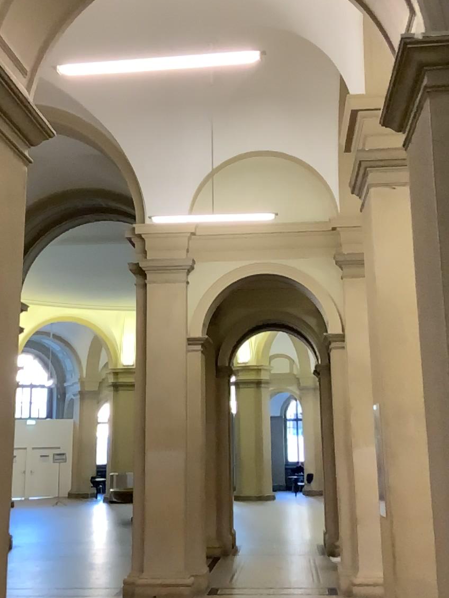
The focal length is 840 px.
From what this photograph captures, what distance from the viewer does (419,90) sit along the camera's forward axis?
314 centimetres

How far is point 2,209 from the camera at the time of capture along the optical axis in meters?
3.55

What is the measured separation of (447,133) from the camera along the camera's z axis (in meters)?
3.18

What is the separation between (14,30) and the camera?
3583mm

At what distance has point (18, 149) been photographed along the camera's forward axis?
3618mm

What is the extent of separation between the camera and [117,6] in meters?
4.14

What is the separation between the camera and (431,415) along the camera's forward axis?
3116 millimetres

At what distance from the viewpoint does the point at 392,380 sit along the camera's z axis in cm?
389
